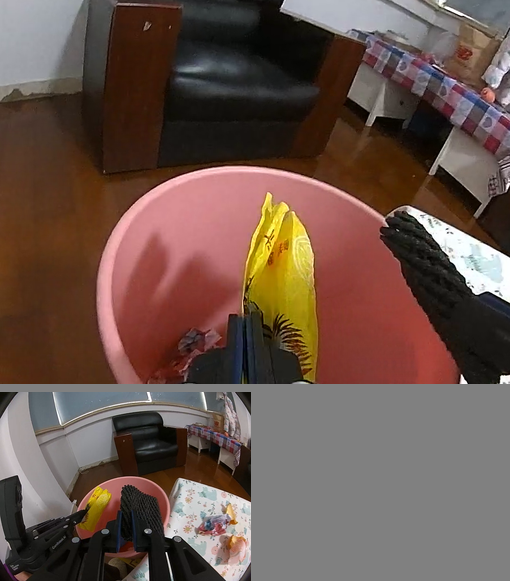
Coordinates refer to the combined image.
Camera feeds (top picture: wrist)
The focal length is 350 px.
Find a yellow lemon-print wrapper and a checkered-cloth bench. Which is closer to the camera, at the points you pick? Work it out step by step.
Yellow lemon-print wrapper: pixel (282, 265), depth ≈ 13.8 cm
Checkered-cloth bench: pixel (445, 84), depth ≈ 146.3 cm
Compare the depths: 13.8 < 146.3
Closer to the camera: yellow lemon-print wrapper
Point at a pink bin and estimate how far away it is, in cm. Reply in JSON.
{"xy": [162, 283], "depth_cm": 25.4}
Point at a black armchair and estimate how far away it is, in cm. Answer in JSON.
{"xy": [225, 61], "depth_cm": 107.1}
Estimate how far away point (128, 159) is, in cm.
102.0
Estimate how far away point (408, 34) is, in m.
2.061
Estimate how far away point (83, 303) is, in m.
0.714
